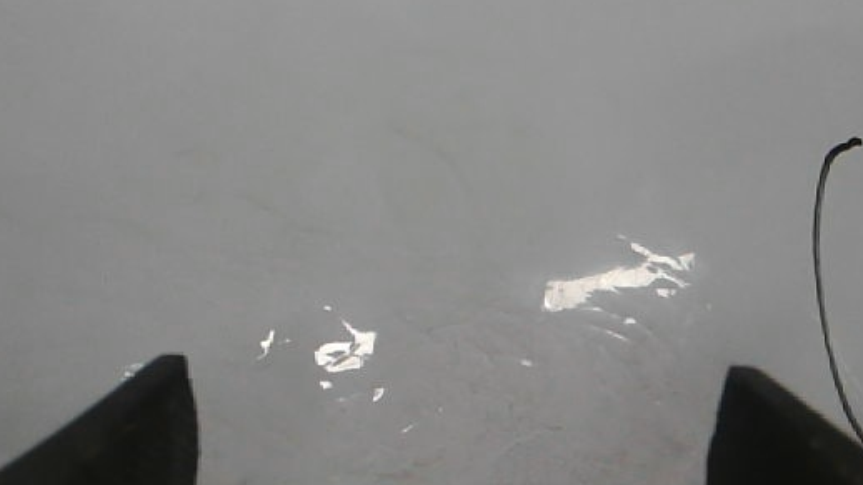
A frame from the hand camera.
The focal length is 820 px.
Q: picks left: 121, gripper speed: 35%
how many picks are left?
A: 121 picks
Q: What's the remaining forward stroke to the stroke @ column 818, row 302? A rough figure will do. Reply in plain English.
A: The stroke @ column 818, row 302 is 141 millimeters ahead.
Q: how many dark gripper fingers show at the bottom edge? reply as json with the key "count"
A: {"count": 2}
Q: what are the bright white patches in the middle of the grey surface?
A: shiny reflections of light
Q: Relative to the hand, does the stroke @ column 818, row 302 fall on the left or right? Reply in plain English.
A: Right, I think.
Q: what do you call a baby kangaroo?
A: a joey
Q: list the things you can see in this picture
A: grey surface, shiny glare patches, thin black curved line, two dark gripper fingers
